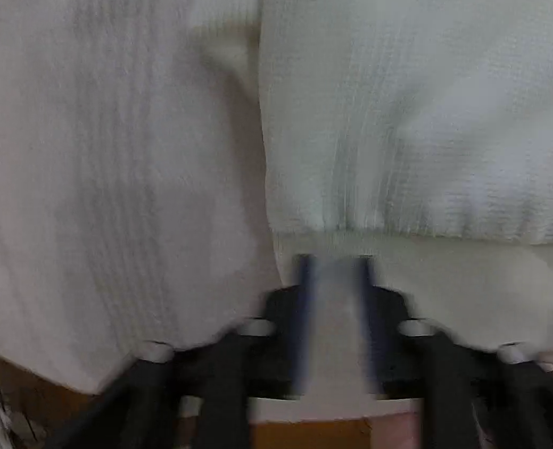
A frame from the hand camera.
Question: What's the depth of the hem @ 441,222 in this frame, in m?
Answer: About 0.115 meters

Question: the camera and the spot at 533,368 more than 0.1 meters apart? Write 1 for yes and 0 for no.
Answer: 0

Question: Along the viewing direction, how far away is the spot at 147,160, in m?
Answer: About 0.131 meters

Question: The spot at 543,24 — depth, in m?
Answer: About 0.077 meters

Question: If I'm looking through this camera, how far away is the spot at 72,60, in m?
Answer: About 0.117 meters

